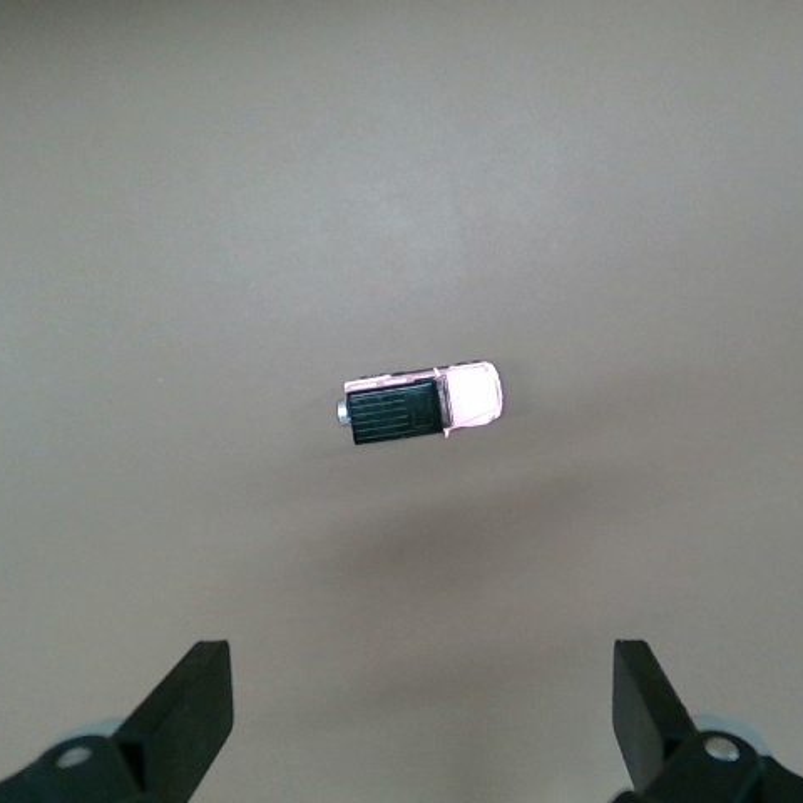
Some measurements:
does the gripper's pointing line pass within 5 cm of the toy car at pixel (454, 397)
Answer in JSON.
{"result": true}
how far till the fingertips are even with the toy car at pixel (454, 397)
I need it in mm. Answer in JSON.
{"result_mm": 363}
